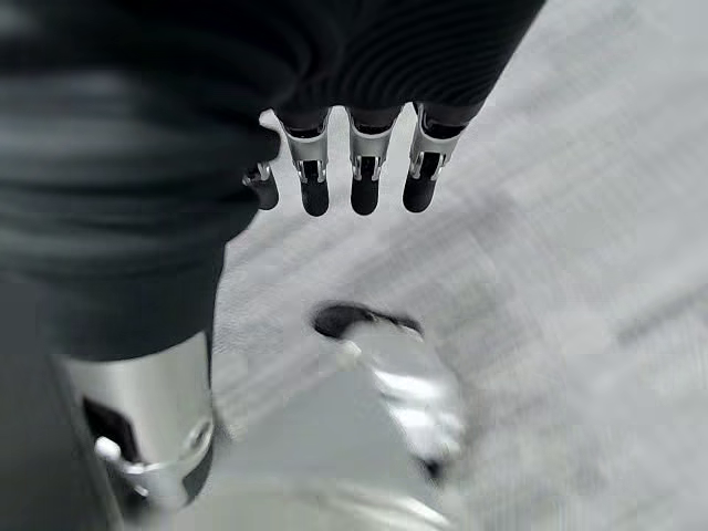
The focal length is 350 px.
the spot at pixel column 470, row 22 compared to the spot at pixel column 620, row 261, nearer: the spot at pixel column 470, row 22
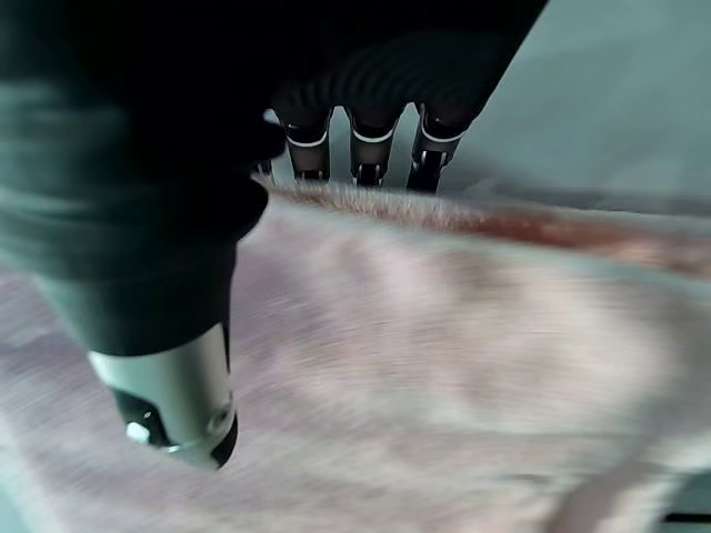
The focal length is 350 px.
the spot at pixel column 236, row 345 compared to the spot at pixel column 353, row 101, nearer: the spot at pixel column 353, row 101
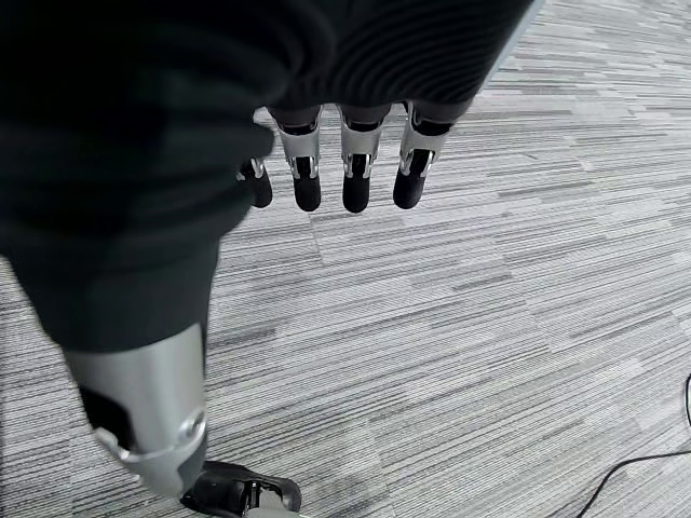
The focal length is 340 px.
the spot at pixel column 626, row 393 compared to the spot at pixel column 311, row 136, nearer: the spot at pixel column 311, row 136
